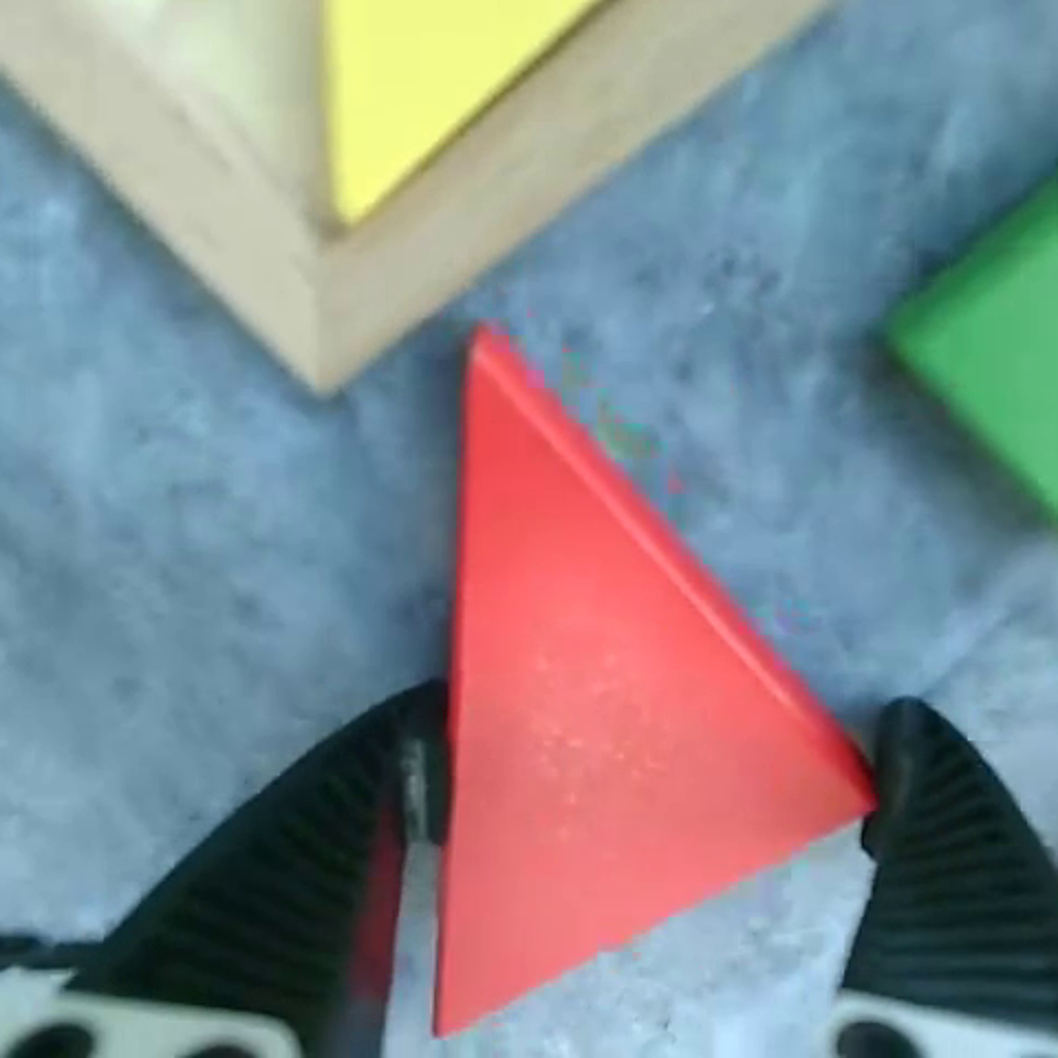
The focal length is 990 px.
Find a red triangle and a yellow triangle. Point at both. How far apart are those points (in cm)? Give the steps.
Red triangle: at (646, 759), depth ≈ 10.7 cm
Yellow triangle: at (417, 67), depth ≈ 7.4 cm
Difference across the image ≈ 6.2 cm
Depth difference = 10.7 − 7.4 = 3.3 cm
Distance = √(difference across the image² + depth difference²) = √(6.2² + 3.3²) = 7.0 cm
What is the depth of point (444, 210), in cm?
8.0
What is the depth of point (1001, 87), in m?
0.079
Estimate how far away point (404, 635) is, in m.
0.116
